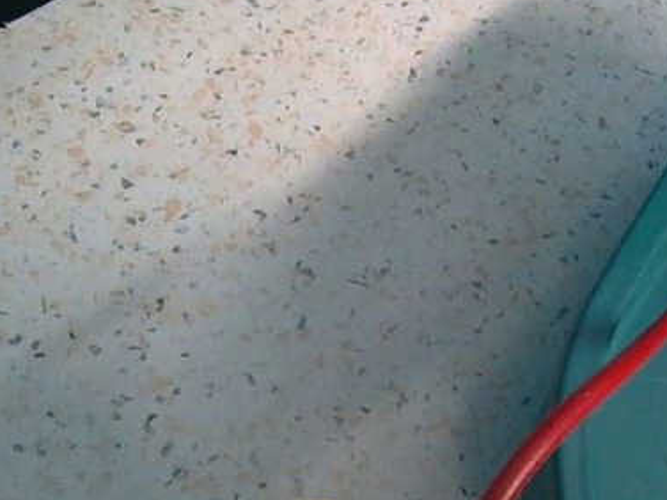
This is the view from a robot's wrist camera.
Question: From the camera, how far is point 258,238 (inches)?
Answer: 7.1 inches

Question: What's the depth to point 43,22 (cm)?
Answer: 20.7 centimetres

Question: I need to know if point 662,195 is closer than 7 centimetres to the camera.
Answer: No

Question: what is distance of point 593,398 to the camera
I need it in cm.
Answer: 8.8 centimetres

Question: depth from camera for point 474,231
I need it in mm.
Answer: 180 millimetres

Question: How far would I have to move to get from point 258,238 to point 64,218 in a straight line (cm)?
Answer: 4.9 centimetres

